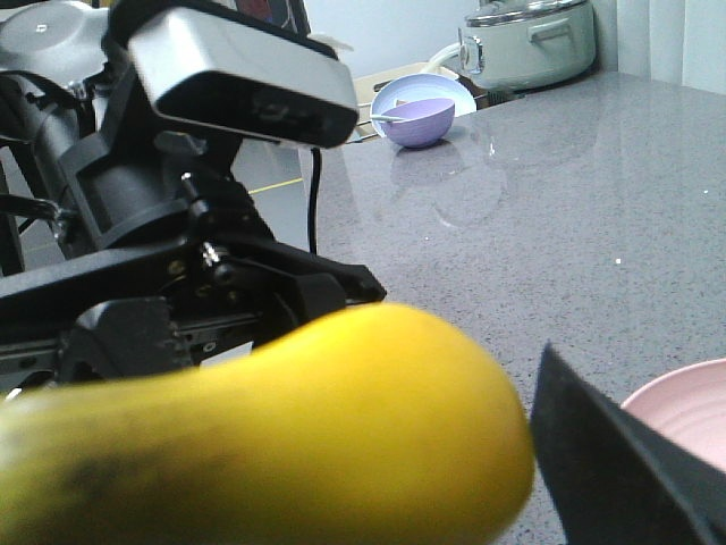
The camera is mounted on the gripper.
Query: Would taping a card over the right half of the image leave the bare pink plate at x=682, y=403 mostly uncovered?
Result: no
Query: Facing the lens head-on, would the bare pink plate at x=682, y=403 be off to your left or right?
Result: left
